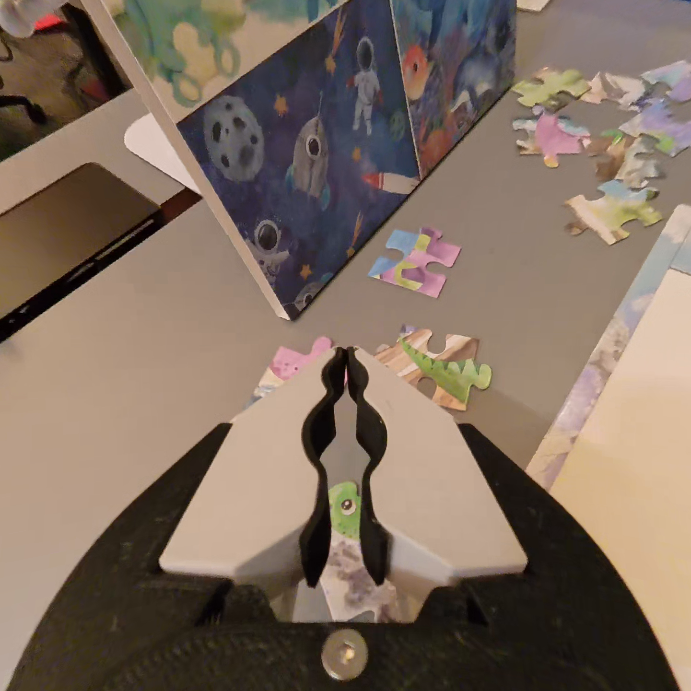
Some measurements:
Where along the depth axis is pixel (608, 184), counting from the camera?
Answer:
284 mm
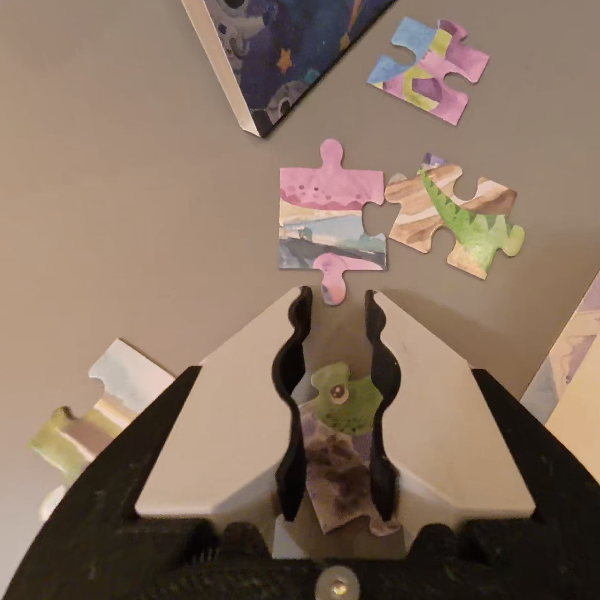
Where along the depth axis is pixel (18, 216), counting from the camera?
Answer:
170 mm
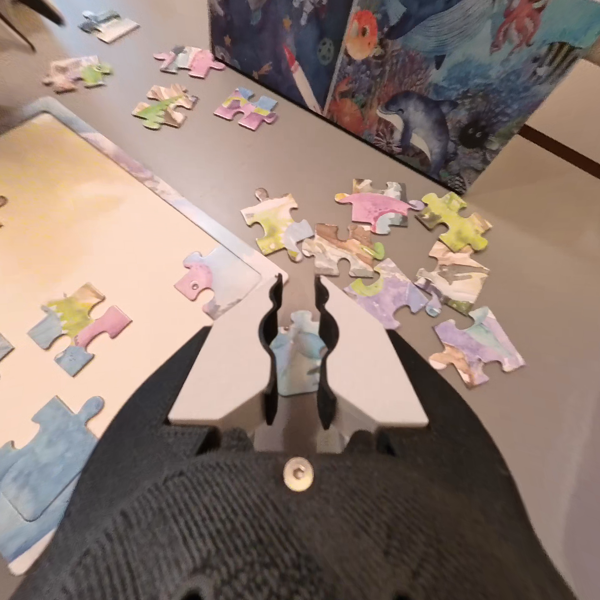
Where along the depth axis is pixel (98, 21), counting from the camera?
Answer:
286 mm
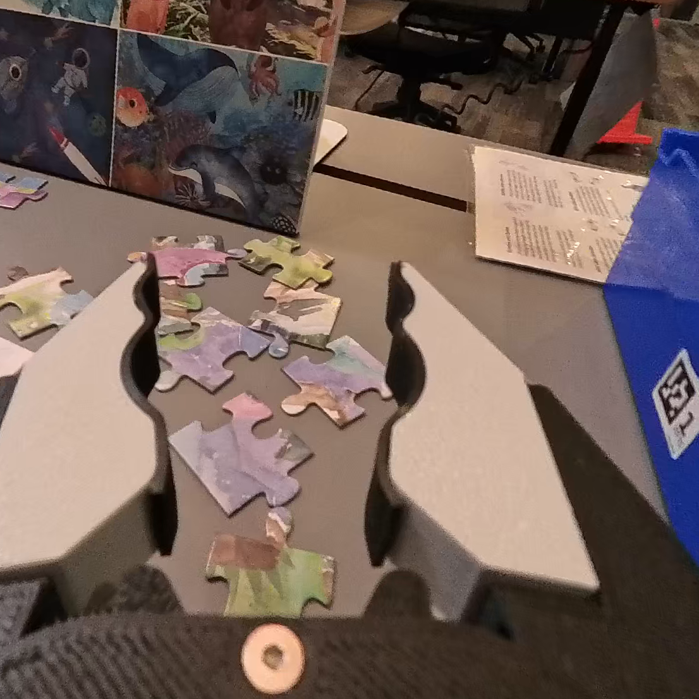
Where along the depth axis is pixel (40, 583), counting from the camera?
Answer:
58 mm
